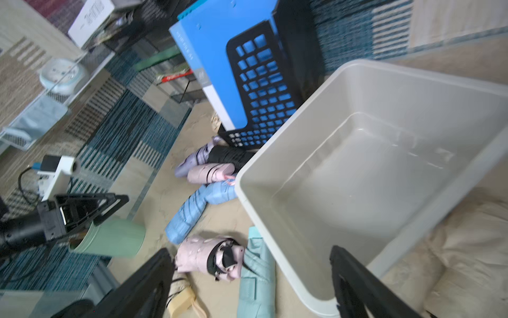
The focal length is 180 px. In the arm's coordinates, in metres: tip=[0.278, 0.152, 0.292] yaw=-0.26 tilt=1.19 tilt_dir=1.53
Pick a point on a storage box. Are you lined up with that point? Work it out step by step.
Storage box: pixel (390, 142)
Going straight down, the gripper lands at: (319, 287)
Error right in the picture ≈ 0.165 m
Error up in the picture ≈ 0.219 m
Picture right, in the arm's axes = (cos(yaw), sin(yaw)) = (cos(-0.26), sin(-0.26)) = (0.966, -0.257)
Picture up, in the arm's axes = (-sin(yaw), cos(yaw)) = (0.257, 0.966)
Move = error right × picture right + error up × picture up = 0.165 × (0.966, -0.257) + 0.219 × (0.257, 0.966) = (0.216, 0.169) m
Goal = tip + move = (0.278, 0.152) + (0.216, 0.169) = (0.494, 0.321) m
Distance to move = √(0.216² + 0.169²) = 0.274 m
Lined up (within 0.02 m)? 0.274 ≥ 0.02, so no
